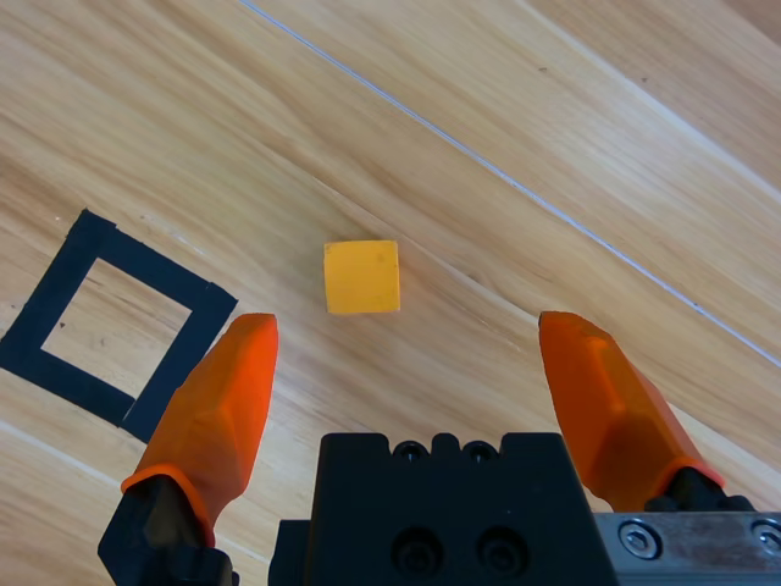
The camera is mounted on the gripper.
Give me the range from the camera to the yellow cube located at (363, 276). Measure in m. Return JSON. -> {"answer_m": 0.259}
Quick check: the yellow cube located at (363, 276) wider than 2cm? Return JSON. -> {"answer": true}
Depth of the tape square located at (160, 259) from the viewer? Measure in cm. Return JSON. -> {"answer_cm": 28.2}
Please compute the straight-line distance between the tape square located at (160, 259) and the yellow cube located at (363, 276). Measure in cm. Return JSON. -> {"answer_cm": 12.4}
